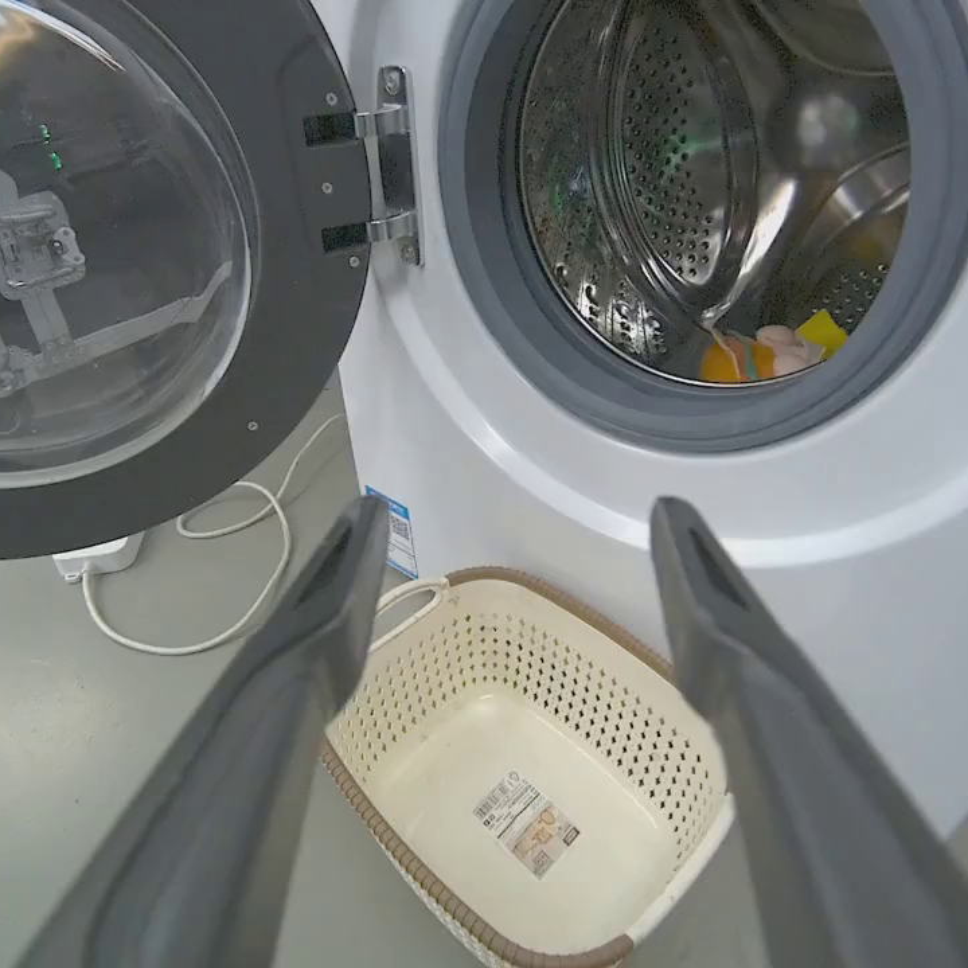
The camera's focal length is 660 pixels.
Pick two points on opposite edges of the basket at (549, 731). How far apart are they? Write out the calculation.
Physical span ≈ 24.9 cm
Endpoints: (405, 877), (639, 642)
Span in pixels = √((639 − 405)² + (877 − 642)²) = 332 px
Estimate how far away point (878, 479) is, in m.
0.385
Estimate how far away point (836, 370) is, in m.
0.371
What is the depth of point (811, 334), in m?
0.648
